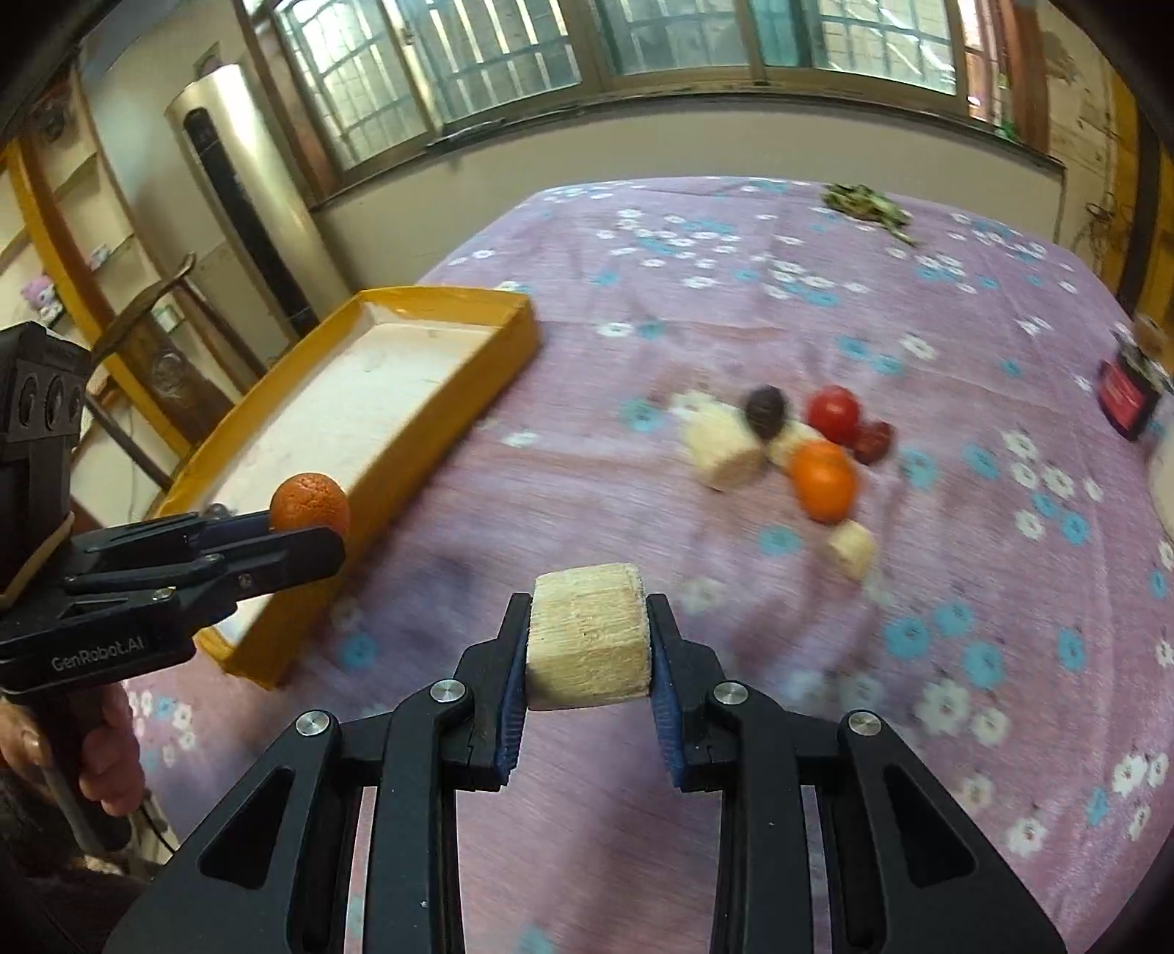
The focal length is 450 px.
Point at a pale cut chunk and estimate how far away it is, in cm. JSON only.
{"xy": [590, 636], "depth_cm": 9.4}
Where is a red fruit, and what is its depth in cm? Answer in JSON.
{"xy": [833, 412], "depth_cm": 19.1}
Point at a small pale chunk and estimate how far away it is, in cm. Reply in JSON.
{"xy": [850, 547], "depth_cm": 15.7}
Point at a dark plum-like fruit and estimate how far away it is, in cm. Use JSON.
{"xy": [767, 412], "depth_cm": 19.0}
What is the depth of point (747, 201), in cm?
44.1
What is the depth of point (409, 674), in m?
0.188
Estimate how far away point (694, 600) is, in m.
0.179
